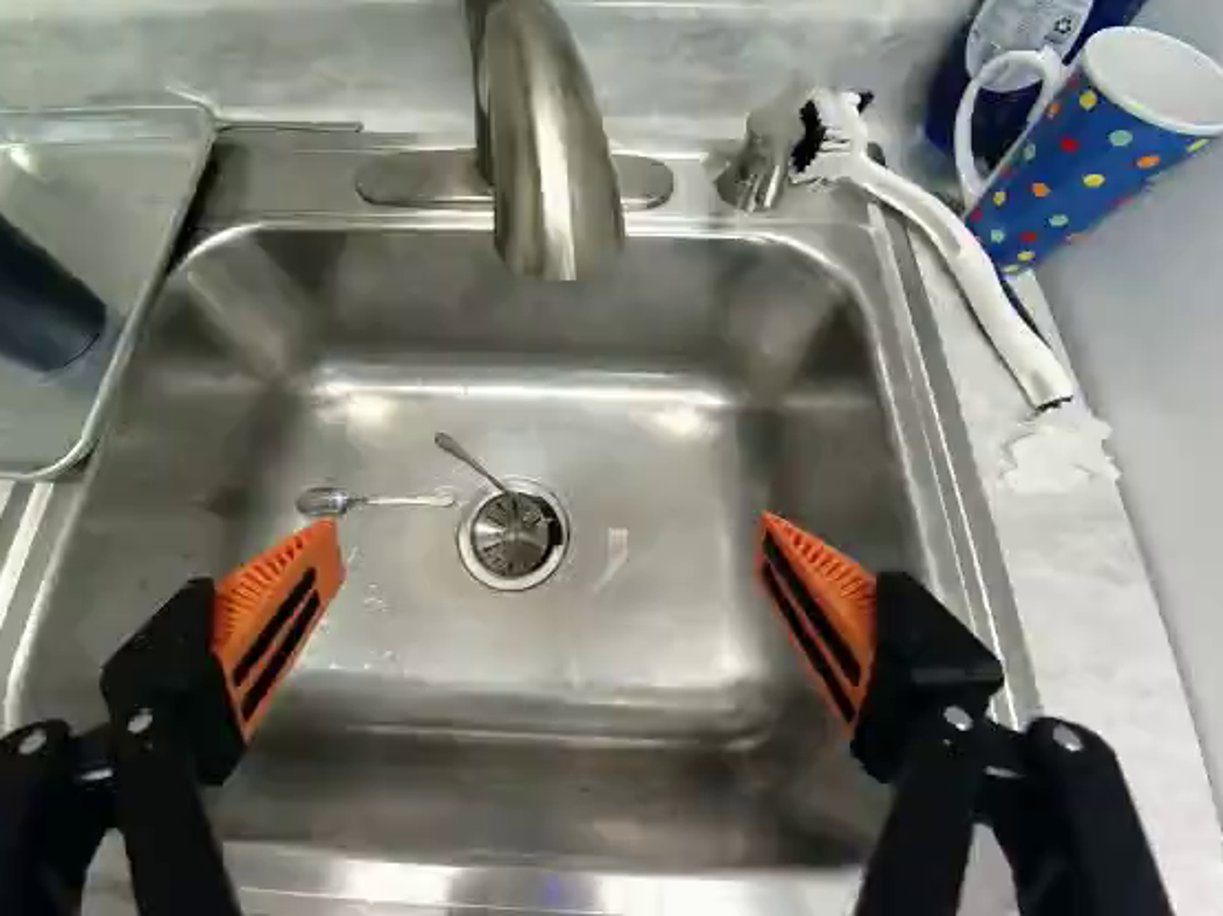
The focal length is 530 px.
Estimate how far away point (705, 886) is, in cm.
26.0
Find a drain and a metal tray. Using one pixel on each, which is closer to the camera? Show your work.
Drain: pixel (511, 541), depth ≈ 49.5 cm
Metal tray: pixel (98, 186), depth ≈ 43.7 cm
Depths: 43.7 < 49.5
Closer: metal tray
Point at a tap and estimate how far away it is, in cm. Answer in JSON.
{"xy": [539, 137], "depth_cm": 18.5}
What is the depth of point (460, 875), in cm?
26.2
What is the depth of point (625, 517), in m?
0.500
